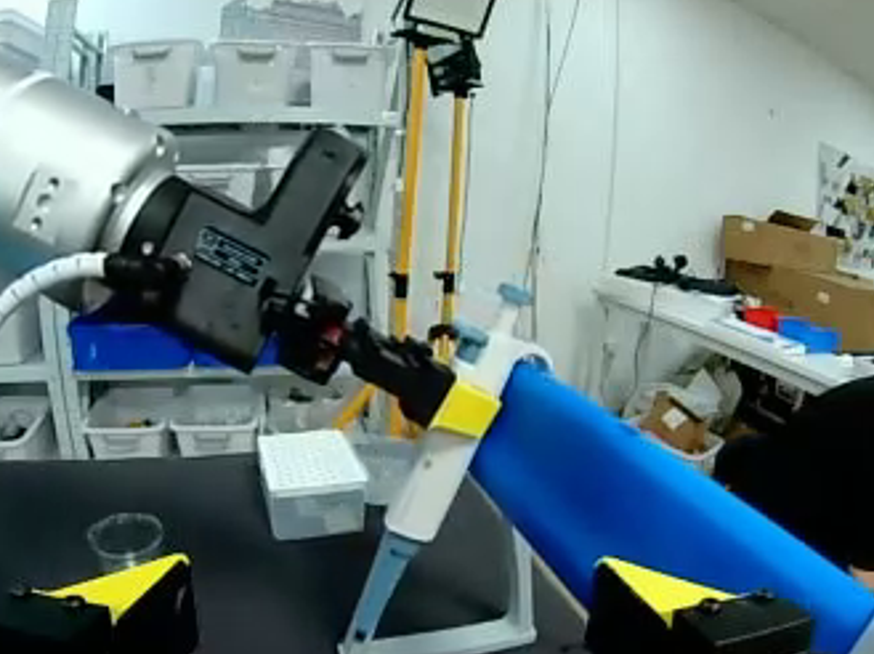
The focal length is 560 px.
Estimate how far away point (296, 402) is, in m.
1.948
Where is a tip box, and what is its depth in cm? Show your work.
Location: (314, 485)
Endpoints: (263, 489), (369, 480)
Span in pixels = sqrt((369 - 263)**2 + (489 - 480)**2) = 106 px
Physical span ~ 10.9 cm
Distance from the camera = focal length * physical span / span in pixels = 560 * 10.9 / 106 = 57.6 cm
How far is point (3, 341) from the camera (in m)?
1.612
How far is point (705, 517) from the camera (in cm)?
15.4
